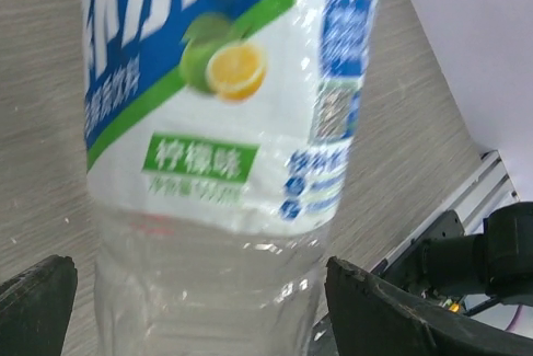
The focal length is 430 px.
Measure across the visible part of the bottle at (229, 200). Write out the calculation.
Physical size ≈ 5.8 cm
Endpoints: (93, 200), (338, 200)
Apparent size = 338 - 93 = 245 px
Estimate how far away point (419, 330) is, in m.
0.084
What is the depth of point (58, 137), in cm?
28.4
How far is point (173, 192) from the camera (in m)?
0.094
